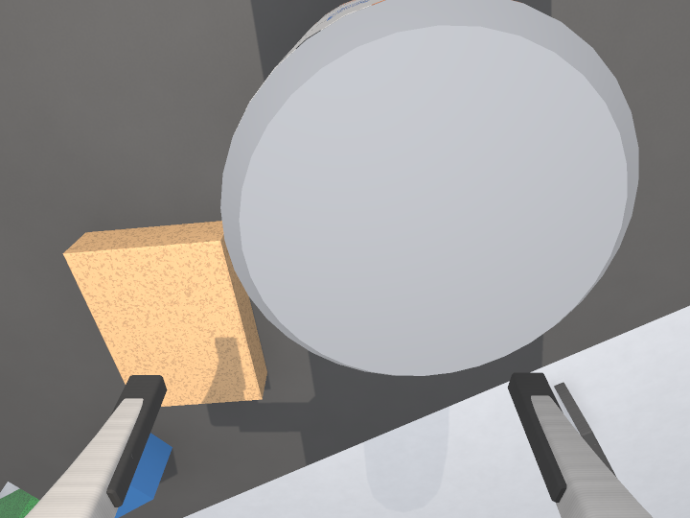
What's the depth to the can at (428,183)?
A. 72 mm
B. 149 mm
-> A. 72 mm
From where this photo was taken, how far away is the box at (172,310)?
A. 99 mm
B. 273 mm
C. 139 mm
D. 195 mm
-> D. 195 mm
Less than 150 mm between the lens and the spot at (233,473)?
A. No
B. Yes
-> A. No
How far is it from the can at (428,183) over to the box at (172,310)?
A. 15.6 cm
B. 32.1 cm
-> A. 15.6 cm
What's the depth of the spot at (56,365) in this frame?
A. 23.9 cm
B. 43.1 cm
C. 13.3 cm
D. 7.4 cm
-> A. 23.9 cm
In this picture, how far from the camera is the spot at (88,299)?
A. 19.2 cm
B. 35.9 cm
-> A. 19.2 cm
